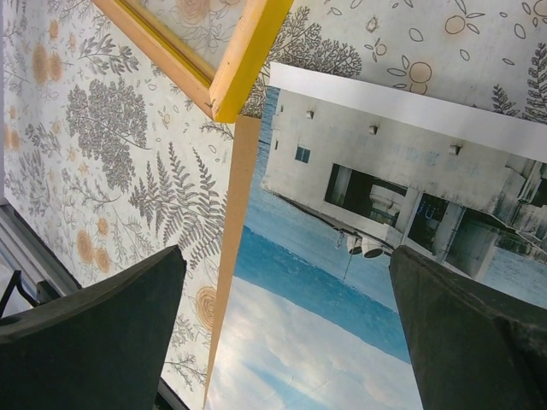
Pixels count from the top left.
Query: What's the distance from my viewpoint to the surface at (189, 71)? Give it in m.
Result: about 0.251 metres
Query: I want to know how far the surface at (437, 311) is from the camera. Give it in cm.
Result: about 10.0 centimetres
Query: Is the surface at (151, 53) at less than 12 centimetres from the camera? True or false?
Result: false
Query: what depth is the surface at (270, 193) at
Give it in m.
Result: about 0.237 metres
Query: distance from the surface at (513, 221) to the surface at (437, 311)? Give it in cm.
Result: about 8.2 centimetres
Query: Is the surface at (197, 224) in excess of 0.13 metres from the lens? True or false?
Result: true
